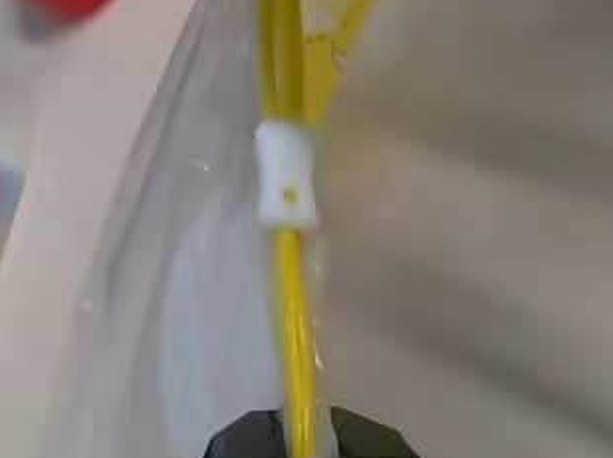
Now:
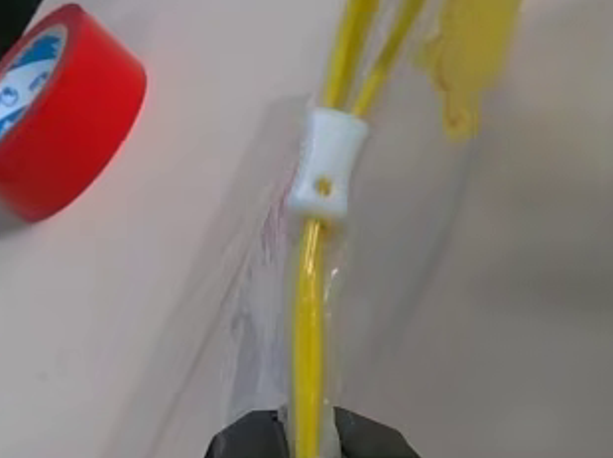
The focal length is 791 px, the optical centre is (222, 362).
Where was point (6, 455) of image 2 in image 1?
[79, 303]
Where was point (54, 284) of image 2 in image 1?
[103, 107]
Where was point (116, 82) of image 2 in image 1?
out of view
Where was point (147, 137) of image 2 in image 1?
out of view
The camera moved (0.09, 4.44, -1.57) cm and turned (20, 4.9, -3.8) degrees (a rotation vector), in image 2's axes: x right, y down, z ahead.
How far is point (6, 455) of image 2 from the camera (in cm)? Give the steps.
Match in image 1: (79, 303)
Lens distortion: small
Corrected for the turn = (79, 303) rotated by (-20, -4.9, 3.8) degrees = (-4, 574)
Shift in y = 574 - 455 = 119 px
Pixels from centre = 574 - 362 = 212 px
Depth = (focal length * move down - pixels from centre * move ahead) / shift = (791 * 4.44 - 212 * (-1.57)) / 119 = (3512.04 - (-332.84)) / 119 = 3844.88 / 119 = 32.3 cm
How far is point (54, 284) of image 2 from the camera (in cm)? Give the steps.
Match in image 1: (103, 107)
Lens distortion: small
Corrected for the turn = (103, 107) rotated by (-20, -4.9, 3.8) degrees = (48, 381)
Shift in y = 381 - 284 = 97 px
Pixels from centre = 381 - 362 = 19 px
Depth = (focal length * move down - pixels from centre * move ahead) / shift = (791 * 4.44 - 19 * (-1.57)) / 97 = (3512.04 - (-29.83)) / 97 = 3541.87 / 97 = 36.5 cm
